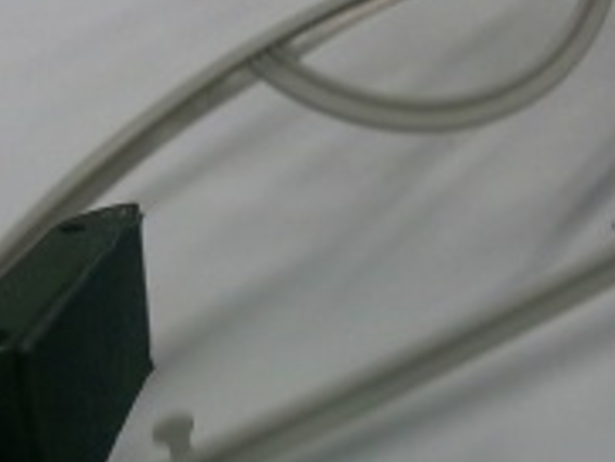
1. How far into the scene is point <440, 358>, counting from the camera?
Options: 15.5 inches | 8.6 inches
8.6 inches
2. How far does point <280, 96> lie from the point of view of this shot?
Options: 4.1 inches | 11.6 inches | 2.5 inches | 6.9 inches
11.6 inches
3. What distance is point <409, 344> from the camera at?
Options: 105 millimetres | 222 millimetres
222 millimetres
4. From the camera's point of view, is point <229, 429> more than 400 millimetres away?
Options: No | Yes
No
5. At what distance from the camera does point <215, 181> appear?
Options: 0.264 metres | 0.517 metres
0.264 metres
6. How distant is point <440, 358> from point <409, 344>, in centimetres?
1.0 centimetres
